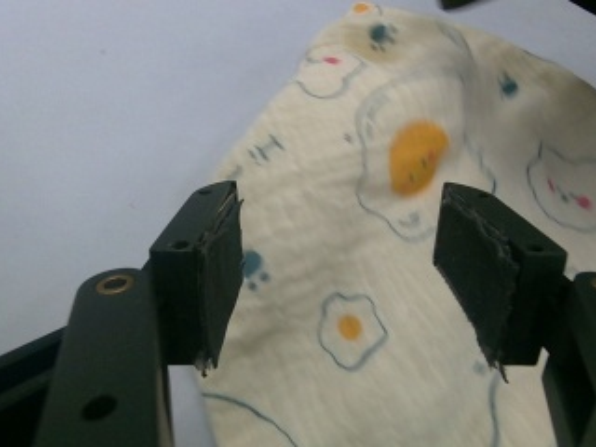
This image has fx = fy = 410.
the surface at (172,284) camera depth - 7.7 cm
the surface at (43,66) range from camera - 23.2 cm
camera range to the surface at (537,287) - 7.2 cm
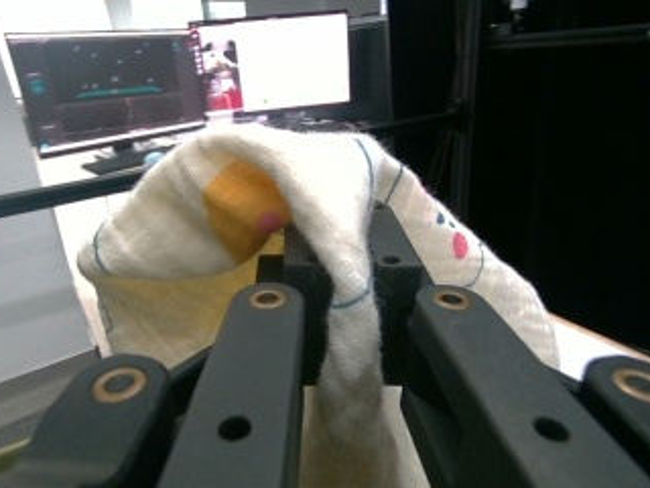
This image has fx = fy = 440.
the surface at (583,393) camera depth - 6.2 cm
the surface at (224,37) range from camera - 156.3 cm
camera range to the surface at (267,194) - 10.6 cm
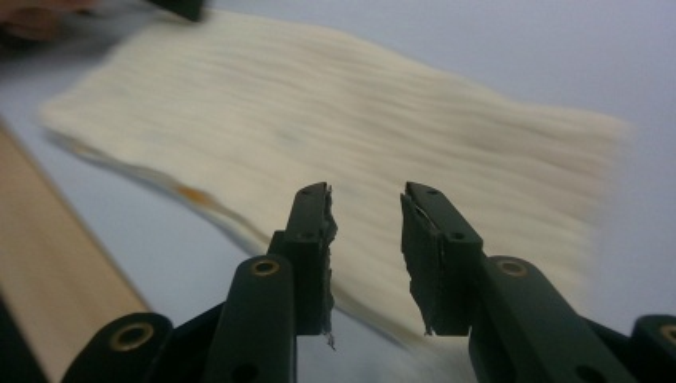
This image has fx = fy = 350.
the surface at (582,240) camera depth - 16.2 cm
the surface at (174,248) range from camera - 17.1 cm
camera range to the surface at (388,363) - 14.3 cm
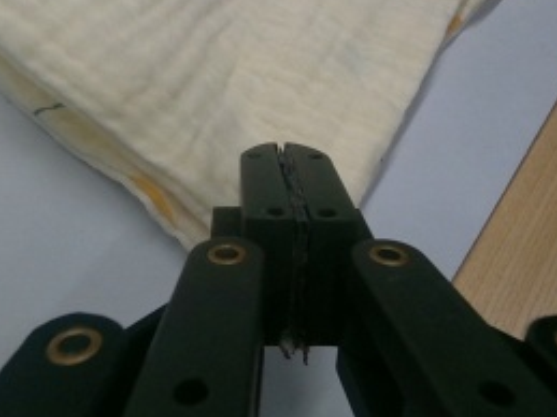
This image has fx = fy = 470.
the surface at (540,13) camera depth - 20.4 cm
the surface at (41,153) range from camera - 12.0 cm
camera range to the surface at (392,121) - 14.9 cm
